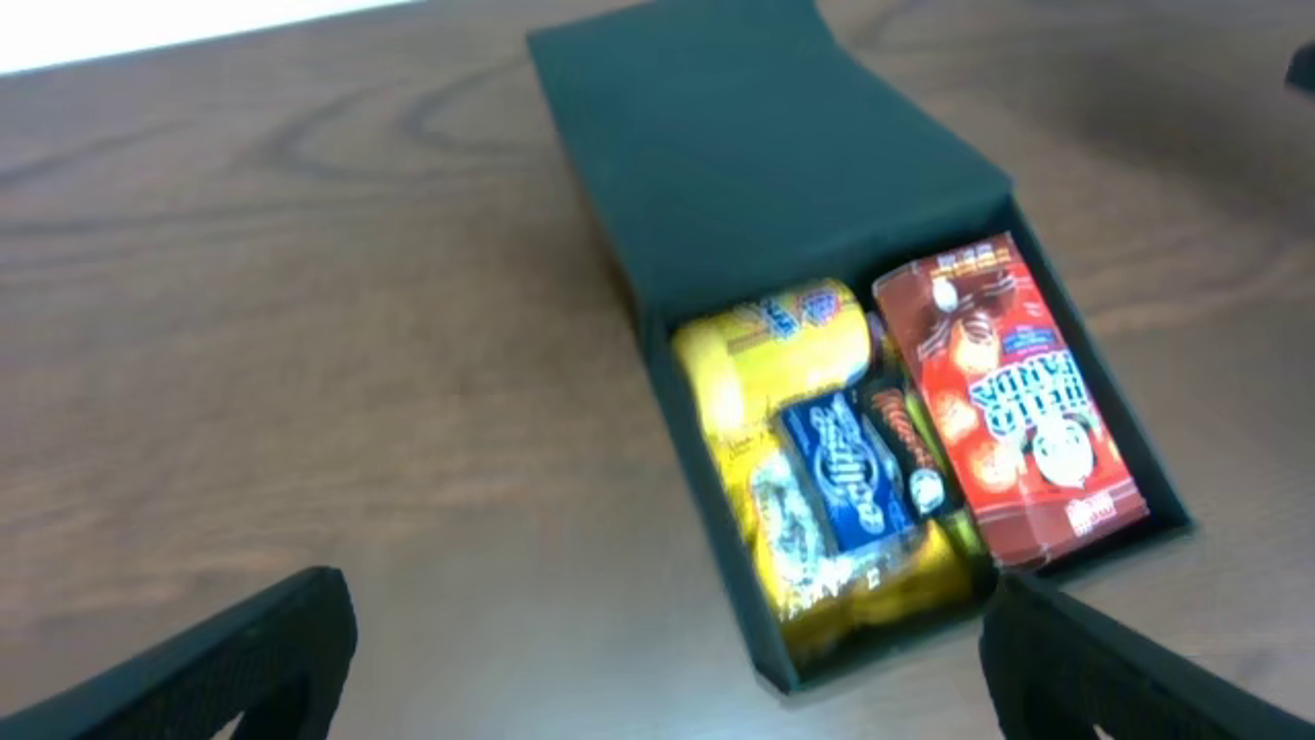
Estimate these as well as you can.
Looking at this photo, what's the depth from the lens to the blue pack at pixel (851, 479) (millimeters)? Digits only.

313

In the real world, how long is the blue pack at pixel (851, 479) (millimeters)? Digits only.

73

